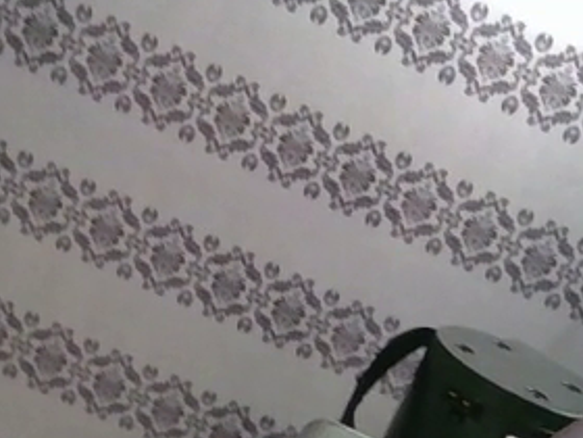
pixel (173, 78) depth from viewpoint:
27.4 in.
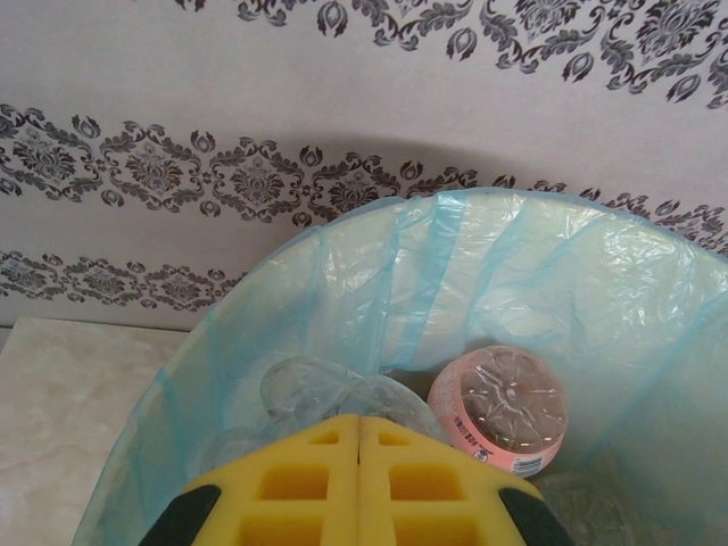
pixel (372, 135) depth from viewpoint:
9.6 in.
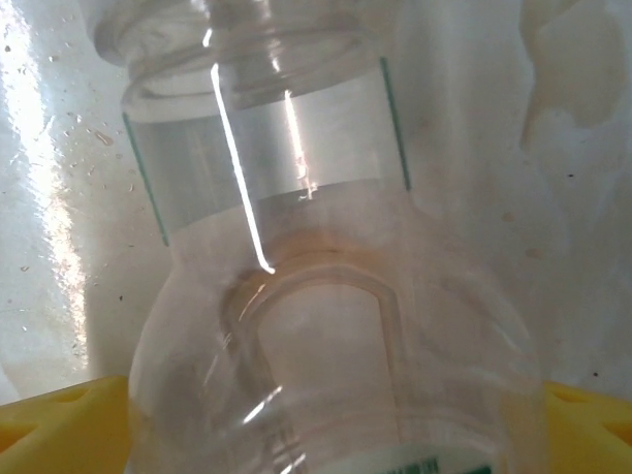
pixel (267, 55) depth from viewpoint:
3.5 in.
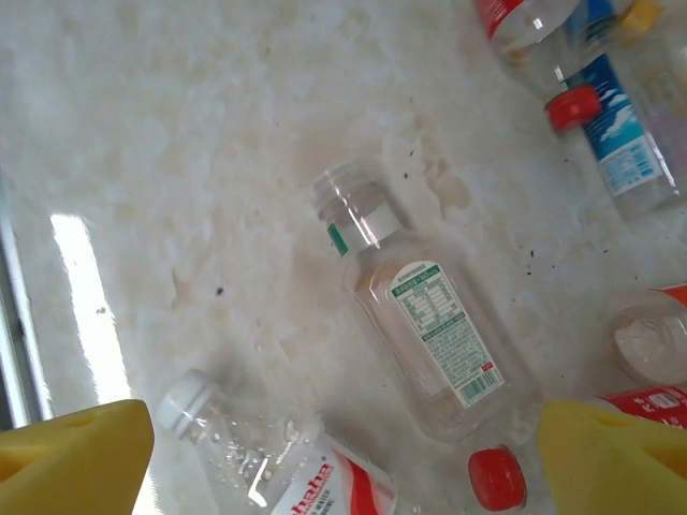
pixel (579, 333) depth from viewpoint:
11.4 in.
